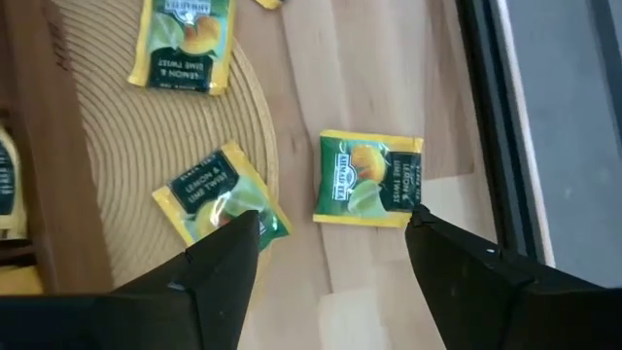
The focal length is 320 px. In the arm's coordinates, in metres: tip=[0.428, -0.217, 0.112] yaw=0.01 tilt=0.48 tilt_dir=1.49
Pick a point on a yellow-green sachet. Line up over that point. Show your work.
Yellow-green sachet: pixel (367, 180)
Spot straight below the gripper: (317, 217)
Error right in the picture ~ 0.035 m
Error up in the picture ~ 0.026 m
Picture right, in the arm's axes = (cos(yaw), sin(yaw)) = (cos(0.01), sin(0.01)) = (1.000, 0.010)
Picture up, in the arm's axes = (-sin(yaw), cos(yaw)) = (-0.010, 1.000)
Move = error right * picture right + error up * picture up = 0.035 * (1.000, 0.010) + 0.026 * (-0.010, 1.000) = (0.035, 0.026) m
Target = tip + move = (0.428, -0.217) + (0.035, 0.026) = (0.463, -0.191) m
Distance to move = sqrt(0.035**2 + 0.026**2) = 0.044 m
Already lined up (within 0.02 m)? 0.044 >= 0.02, so no
